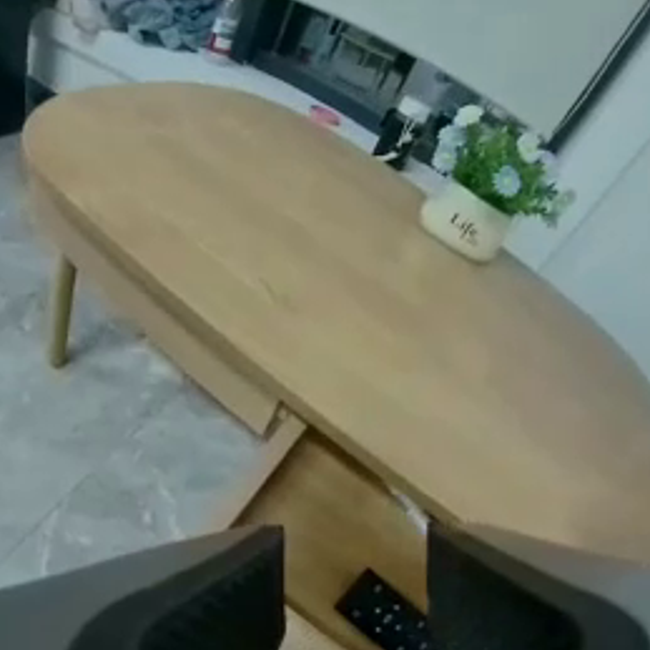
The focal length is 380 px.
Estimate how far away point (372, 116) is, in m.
0.976
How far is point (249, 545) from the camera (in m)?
0.080
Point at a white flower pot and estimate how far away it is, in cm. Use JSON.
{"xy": [455, 214], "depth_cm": 47.6}
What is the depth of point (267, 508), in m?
0.294
